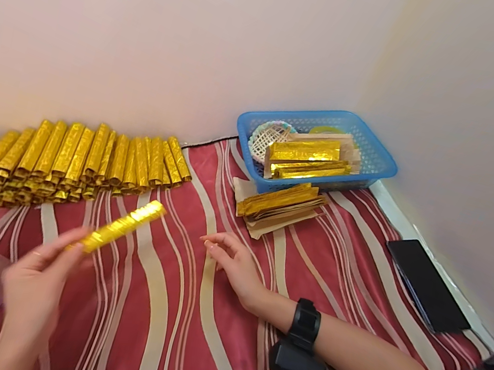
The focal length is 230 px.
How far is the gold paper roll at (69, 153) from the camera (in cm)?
47.5
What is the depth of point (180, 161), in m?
0.562
